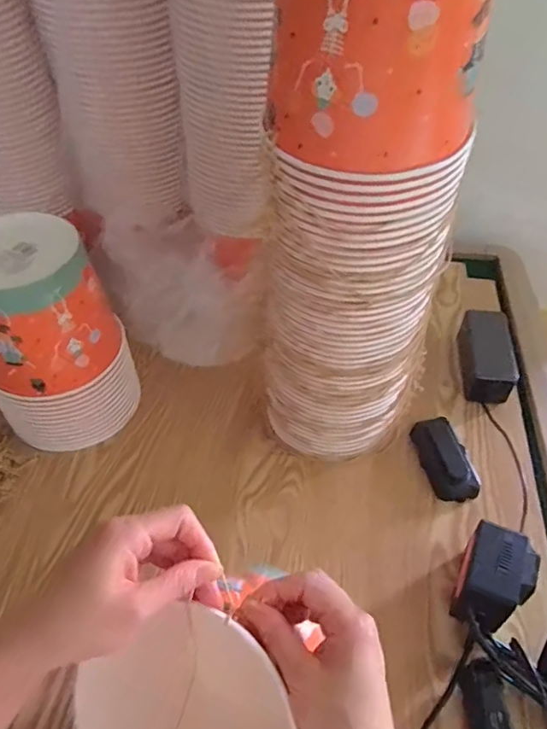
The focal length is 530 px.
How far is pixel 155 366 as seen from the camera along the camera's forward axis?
73.2cm

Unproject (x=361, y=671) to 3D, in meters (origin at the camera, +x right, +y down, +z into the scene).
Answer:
(0.049, 0.173, 0.284)

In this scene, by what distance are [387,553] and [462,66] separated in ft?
1.396

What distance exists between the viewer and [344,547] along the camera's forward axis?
54.4cm

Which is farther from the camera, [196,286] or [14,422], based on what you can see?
[196,286]

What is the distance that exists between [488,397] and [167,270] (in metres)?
0.449

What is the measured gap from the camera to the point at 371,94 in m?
0.349

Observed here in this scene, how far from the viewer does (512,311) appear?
83.8cm

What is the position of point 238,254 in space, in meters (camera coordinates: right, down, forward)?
(-0.048, -0.144, 0.730)

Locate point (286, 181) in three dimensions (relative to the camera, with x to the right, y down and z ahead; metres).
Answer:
(0.009, -0.135, 0.412)

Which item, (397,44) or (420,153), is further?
(420,153)

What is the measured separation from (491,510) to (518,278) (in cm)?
46.6

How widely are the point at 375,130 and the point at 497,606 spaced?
39.7 centimetres

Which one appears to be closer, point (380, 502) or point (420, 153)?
point (420, 153)

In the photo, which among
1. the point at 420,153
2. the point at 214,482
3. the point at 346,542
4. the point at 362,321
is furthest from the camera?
the point at 214,482

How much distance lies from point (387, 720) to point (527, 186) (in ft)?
3.115

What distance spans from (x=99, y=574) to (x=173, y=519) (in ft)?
0.161

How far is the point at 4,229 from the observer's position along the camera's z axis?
0.546 meters

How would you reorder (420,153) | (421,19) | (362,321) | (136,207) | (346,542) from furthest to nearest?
(136,207) > (346,542) > (362,321) > (420,153) > (421,19)

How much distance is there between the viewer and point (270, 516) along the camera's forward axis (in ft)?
1.890

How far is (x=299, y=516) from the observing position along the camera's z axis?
1.882ft

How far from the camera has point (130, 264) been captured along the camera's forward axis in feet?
2.441

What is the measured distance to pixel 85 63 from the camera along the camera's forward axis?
0.615 metres
